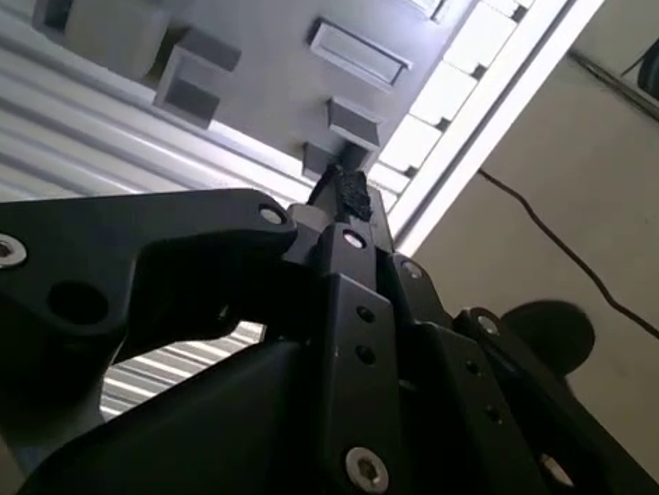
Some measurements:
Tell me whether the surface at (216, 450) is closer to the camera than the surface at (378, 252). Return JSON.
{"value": true}
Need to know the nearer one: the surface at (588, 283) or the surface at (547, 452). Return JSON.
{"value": "surface at (547, 452)"}
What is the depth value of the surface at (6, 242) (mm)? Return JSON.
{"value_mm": 72}
